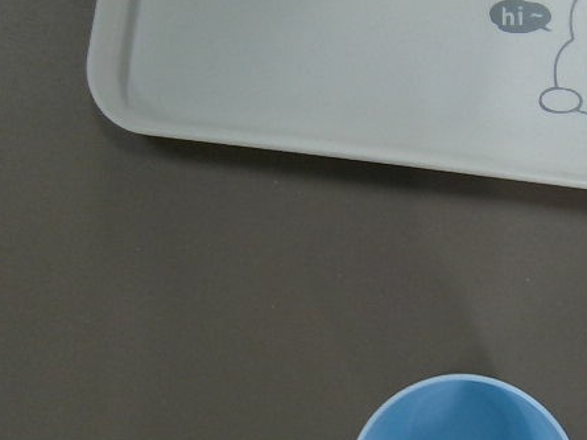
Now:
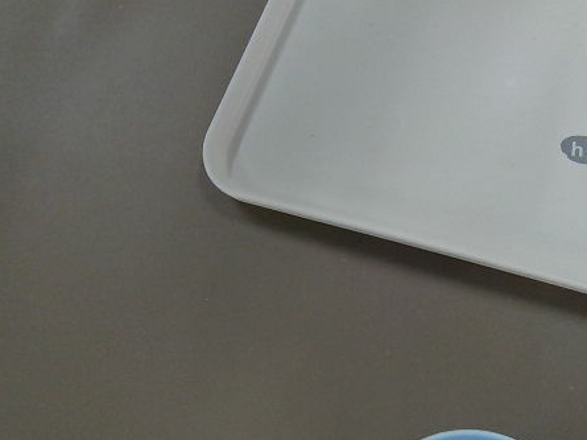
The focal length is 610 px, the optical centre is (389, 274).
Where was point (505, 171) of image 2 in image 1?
[433, 54]
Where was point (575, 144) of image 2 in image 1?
[505, 11]
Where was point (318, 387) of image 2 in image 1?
[276, 322]
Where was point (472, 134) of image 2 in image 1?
[390, 14]
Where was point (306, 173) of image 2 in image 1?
[213, 89]
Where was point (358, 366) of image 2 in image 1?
[312, 294]
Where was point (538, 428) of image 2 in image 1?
[502, 326]
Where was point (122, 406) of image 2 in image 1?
[78, 375]
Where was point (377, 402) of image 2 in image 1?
[339, 327]
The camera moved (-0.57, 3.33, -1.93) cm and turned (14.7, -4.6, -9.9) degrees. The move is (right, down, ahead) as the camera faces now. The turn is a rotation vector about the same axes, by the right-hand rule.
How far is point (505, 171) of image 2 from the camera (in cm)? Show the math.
Same point in image 1: (433, 54)
Lens distortion: small
With the camera's turn undone = (433, 54) rotated by (-14.7, 4.6, 9.9) degrees = (501, 231)
Shift in y = 231 - 171 = 60 px
Pixels from centre = 231 - 274 = -43 px
Depth = (focal length * move down - pixels from centre * move ahead) / shift = (610 * 3.33 - (-43) * (-1.93)) / 60 = (2031.3 - 82.99) / 60 = 1948.31 / 60 = 32.5 cm
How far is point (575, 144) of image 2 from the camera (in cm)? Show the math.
Same point in image 1: (505, 11)
Lens distortion: small
With the camera's turn undone = (505, 11) rotated by (-14.7, 4.6, 9.9) degrees = (576, 204)
Shift in y = 204 - 144 = 60 px
Pixels from centre = 204 - 274 = -70 px
Depth = (focal length * move down - pixels from centre * move ahead) / shift = (610 * 3.33 - (-70) * (-1.93)) / 60 = (2031.3 - 135.1) / 60 = 1896.2 / 60 = 31.6 cm
